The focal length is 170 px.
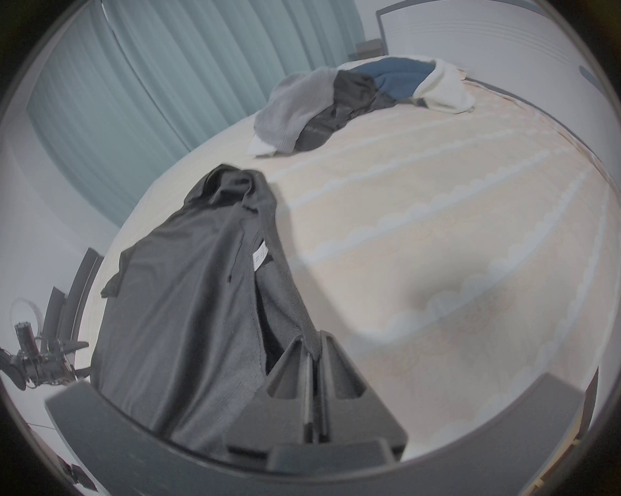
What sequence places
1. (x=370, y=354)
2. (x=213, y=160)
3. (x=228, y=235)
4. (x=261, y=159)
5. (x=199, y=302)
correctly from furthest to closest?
(x=213, y=160), (x=261, y=159), (x=228, y=235), (x=199, y=302), (x=370, y=354)

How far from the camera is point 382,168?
17.3 centimetres

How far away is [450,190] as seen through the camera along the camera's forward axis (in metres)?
0.129

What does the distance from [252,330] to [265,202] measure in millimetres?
124

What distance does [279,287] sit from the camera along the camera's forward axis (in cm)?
12.2

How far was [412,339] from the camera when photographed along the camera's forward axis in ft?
0.277

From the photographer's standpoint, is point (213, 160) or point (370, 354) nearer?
point (370, 354)

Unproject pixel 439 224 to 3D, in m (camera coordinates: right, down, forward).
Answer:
(0.108, -0.020, 0.117)

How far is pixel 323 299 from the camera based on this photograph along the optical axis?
11.7 centimetres

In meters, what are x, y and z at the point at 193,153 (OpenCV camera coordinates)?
(-0.698, -0.571, 0.792)

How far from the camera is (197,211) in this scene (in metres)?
0.235

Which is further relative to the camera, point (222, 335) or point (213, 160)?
point (213, 160)

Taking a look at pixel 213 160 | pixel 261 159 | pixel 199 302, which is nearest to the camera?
pixel 199 302

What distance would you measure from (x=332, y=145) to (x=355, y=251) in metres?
0.200

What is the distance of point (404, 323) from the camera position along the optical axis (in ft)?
0.300

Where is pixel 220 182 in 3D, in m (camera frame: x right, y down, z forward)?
(-0.128, -0.093, 0.212)

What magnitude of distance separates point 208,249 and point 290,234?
0.103 metres

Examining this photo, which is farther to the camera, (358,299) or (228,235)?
(228,235)

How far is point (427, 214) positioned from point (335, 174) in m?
0.114

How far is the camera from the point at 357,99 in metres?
0.263

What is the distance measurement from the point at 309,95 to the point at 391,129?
0.482 ft

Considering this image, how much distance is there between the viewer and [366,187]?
0.540 ft

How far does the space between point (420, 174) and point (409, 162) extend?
0.025 meters
